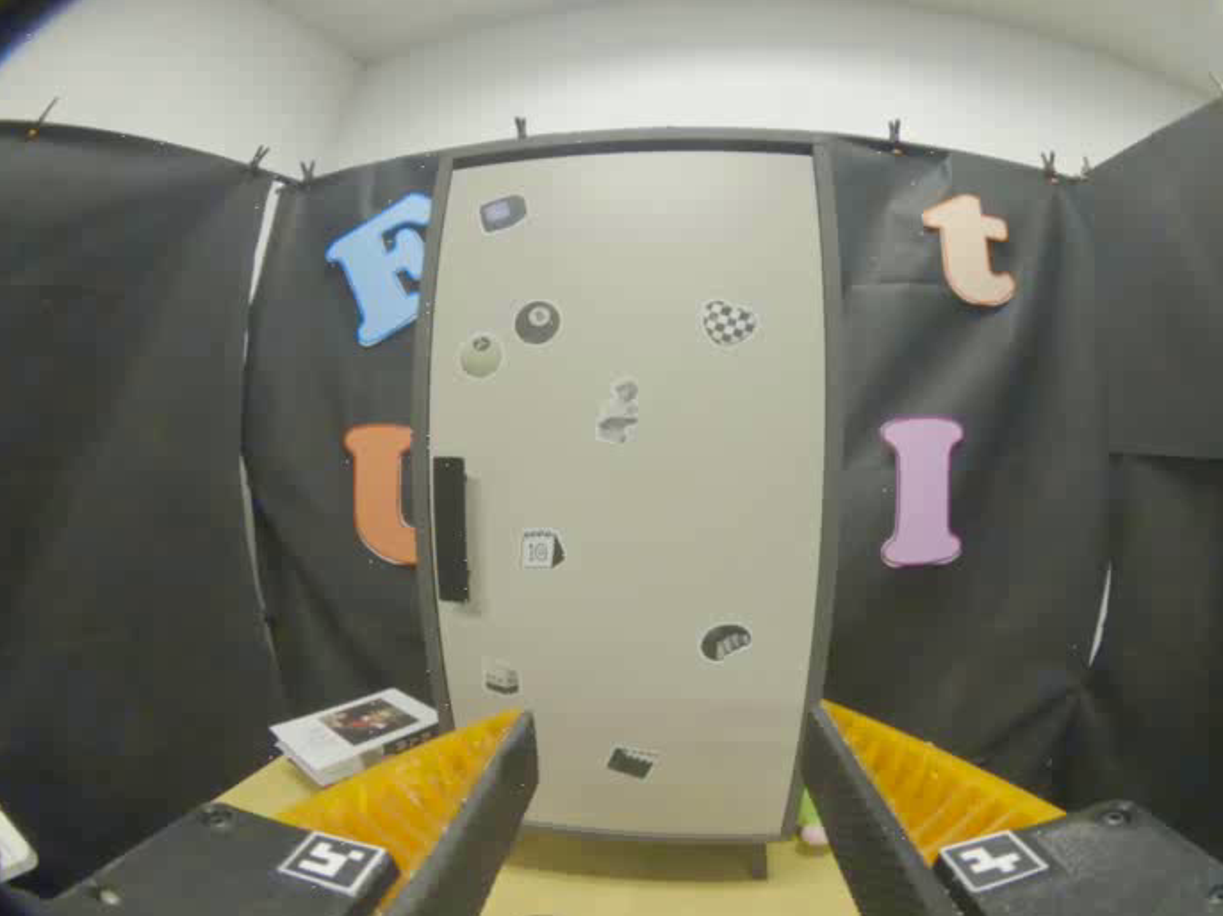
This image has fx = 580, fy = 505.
- range to the shut shoe cabinet door (metres): 0.435
- true width of the shut shoe cabinet door (metres): 0.333
